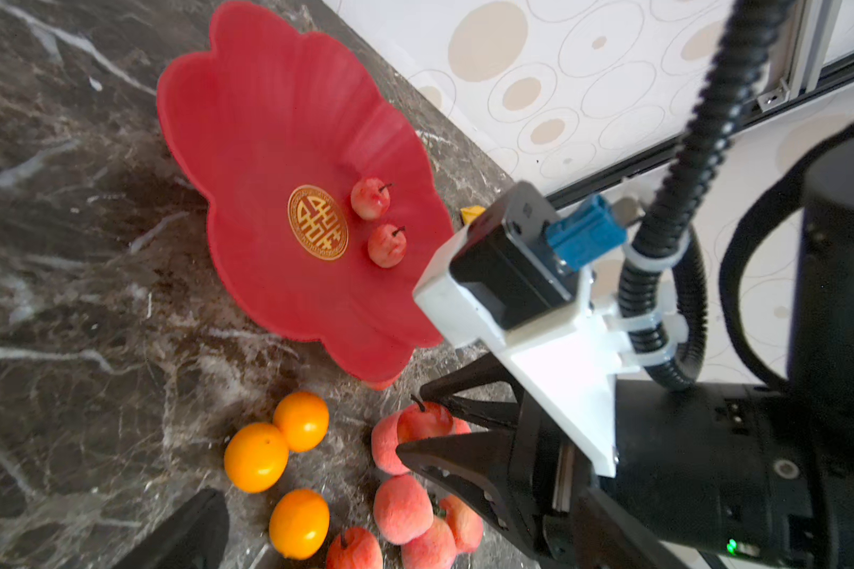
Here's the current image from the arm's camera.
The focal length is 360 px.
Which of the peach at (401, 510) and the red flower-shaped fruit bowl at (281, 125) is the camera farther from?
The red flower-shaped fruit bowl, it's more distant.
